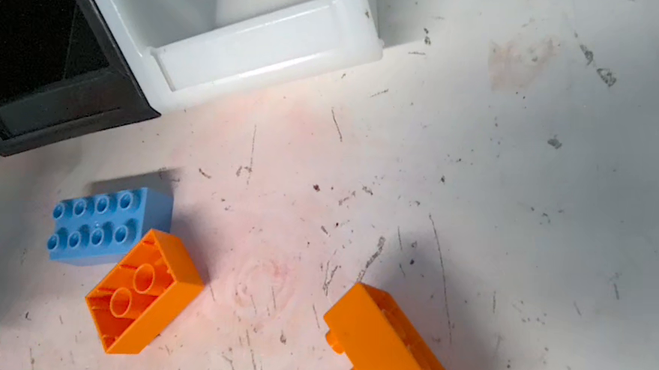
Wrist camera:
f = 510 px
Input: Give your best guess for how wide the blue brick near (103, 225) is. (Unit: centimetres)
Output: about 3.5 cm
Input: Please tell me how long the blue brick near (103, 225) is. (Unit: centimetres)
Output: about 6.6 cm
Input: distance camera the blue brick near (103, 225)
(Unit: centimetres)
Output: about 26.5 cm
